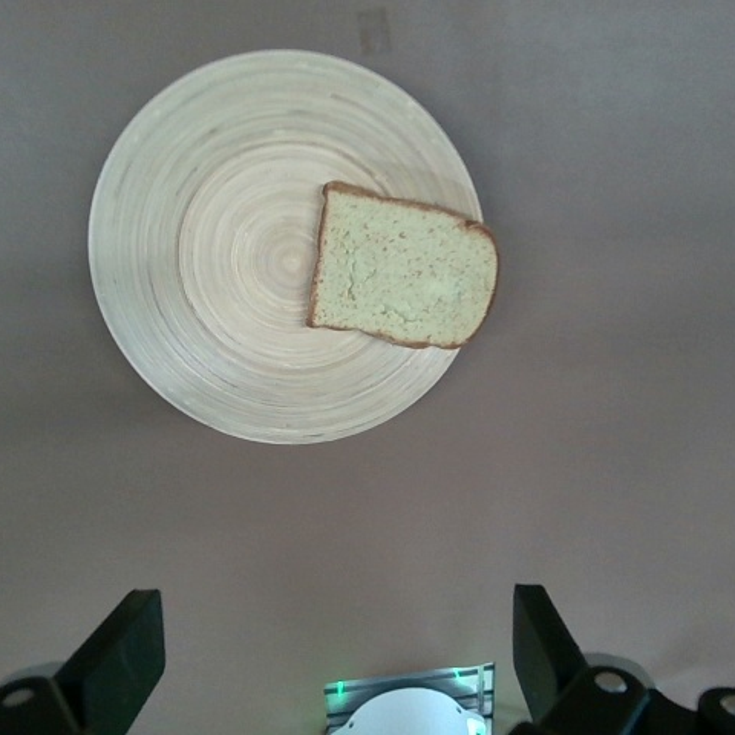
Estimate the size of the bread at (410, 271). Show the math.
True size ~ 13.9 cm
Edge pixels: (319, 252), (493, 289)
Apparent size = sqrt((493 - 319)**2 + (289 - 252)**2) = 178 px
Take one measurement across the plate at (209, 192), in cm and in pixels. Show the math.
True size ~ 30.3 cm
Edge pixels: (246, 439), (313, 52)
Apparent size = sqrt((313 - 246)**2 + (439 - 52)**2) = 393 px
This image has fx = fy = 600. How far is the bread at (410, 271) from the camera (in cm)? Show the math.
Distance from the camera = focal length * true size / apparent size = 600 * 13.9 / 178 = 46.9 cm
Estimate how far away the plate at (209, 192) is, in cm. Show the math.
Distance from the camera = focal length * true size / apparent size = 600 * 30.3 / 393 = 46.3 cm
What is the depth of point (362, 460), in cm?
56.7
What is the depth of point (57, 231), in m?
0.469
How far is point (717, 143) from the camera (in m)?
0.494
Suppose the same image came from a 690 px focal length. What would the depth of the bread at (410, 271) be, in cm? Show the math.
Distance from the camera = focal length * true size / apparent size = 690 * 13.9 / 178 = 53.9 cm
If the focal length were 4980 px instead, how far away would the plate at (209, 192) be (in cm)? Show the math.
Distance from the camera = focal length * true size / apparent size = 4980 * 30.3 / 393 = 384.0 cm
